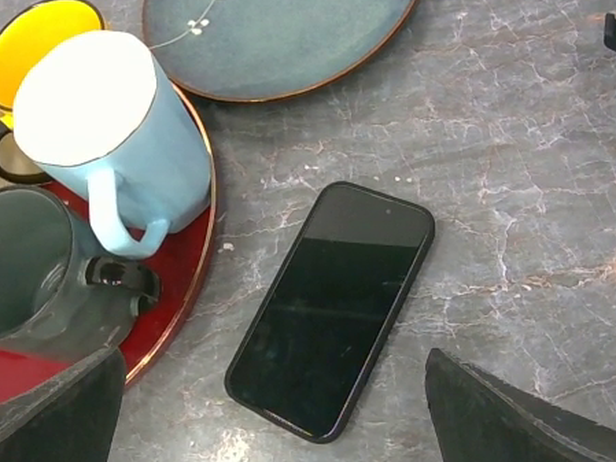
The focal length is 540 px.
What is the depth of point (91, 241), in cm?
28.4
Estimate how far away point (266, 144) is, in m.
0.373
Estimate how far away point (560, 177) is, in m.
0.312
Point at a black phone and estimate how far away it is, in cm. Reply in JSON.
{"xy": [331, 307], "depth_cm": 31.2}
